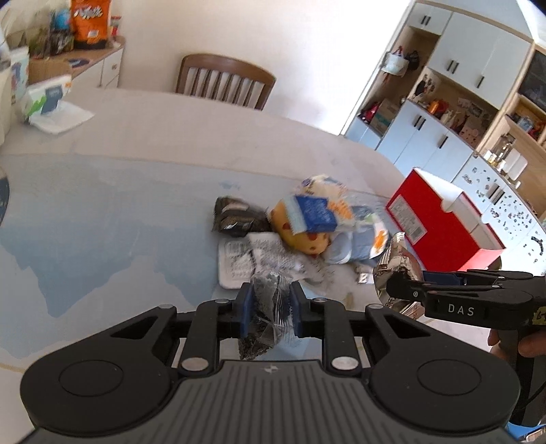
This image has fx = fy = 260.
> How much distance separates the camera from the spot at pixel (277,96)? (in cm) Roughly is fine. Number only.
120
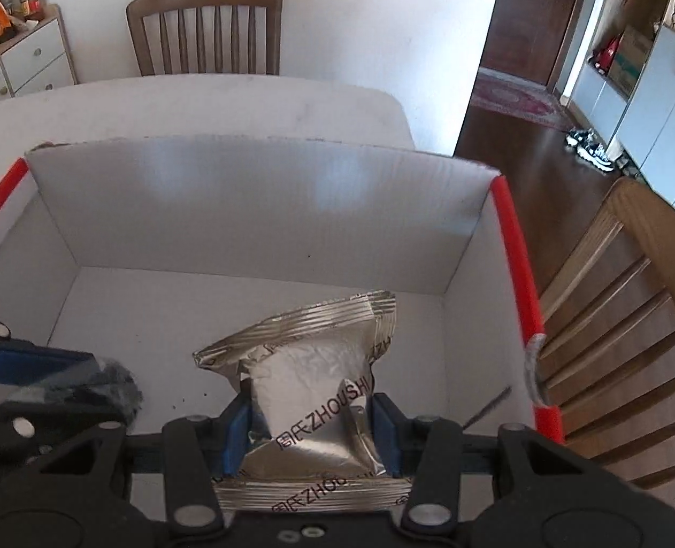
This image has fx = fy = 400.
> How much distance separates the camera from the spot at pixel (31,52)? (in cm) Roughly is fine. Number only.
76
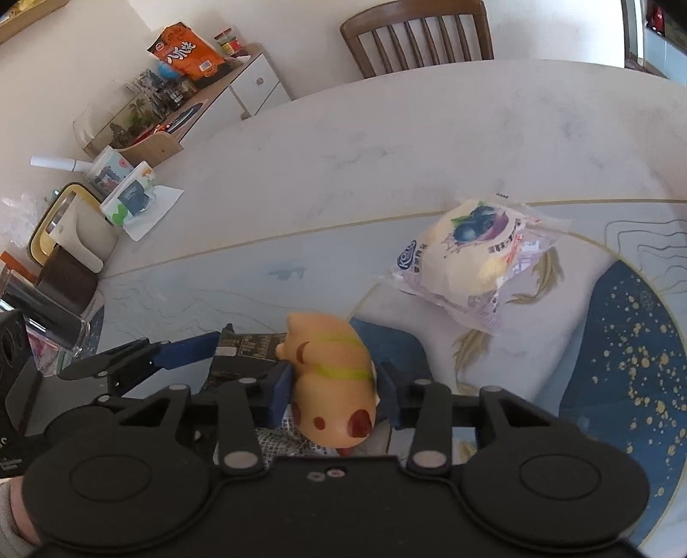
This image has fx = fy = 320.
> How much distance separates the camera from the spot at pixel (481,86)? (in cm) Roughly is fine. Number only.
29
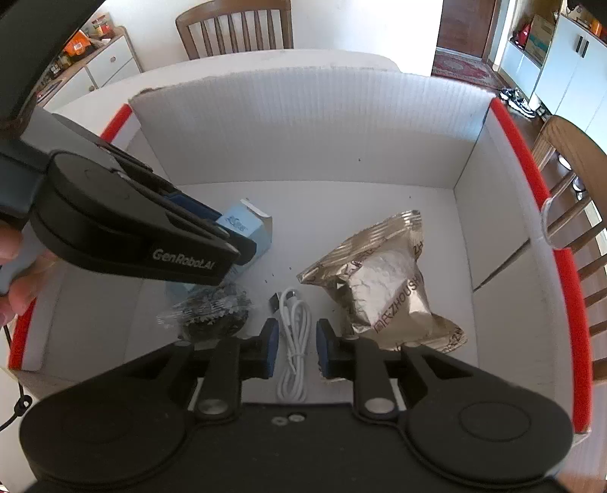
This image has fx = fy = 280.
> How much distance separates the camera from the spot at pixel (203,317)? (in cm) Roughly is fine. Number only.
16
